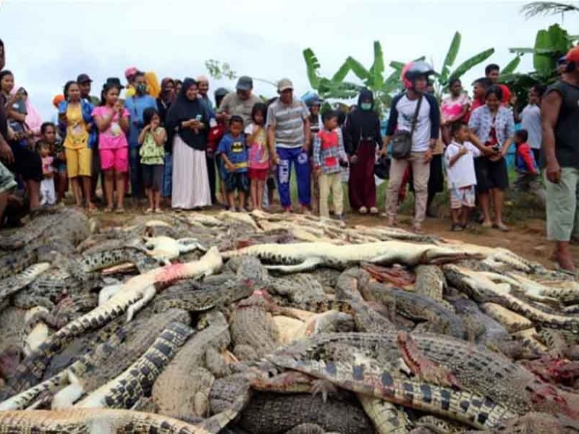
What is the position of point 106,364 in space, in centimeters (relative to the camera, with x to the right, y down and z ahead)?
(-107, 87, 328)

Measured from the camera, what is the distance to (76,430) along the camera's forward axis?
103 inches

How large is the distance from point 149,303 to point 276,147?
17.1 ft

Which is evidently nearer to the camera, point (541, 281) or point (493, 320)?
point (493, 320)

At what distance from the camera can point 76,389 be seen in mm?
3082

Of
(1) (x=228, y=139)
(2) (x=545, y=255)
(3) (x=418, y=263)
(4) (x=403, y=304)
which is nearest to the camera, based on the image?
(4) (x=403, y=304)

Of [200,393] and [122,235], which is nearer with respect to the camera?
[200,393]

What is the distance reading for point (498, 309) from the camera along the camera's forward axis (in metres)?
4.24

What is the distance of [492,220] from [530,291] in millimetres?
4279

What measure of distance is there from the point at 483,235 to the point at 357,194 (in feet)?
7.71

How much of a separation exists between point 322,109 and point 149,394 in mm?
12529

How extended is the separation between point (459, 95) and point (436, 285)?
18.8ft

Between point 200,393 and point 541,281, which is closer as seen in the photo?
point 200,393

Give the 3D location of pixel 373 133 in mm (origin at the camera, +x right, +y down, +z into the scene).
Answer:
(1394, -1395, 9374)

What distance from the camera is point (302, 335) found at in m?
3.58

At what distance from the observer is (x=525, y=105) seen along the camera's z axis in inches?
450

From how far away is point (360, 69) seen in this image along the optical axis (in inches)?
586

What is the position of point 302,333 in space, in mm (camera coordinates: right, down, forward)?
(81, 748, 3614)

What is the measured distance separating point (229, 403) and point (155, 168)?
6.44 m

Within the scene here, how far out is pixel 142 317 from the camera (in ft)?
12.5

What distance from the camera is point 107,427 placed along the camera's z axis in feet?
8.56

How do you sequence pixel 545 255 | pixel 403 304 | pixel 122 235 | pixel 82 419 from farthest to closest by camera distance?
pixel 545 255
pixel 122 235
pixel 403 304
pixel 82 419

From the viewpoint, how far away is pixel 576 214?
241 inches
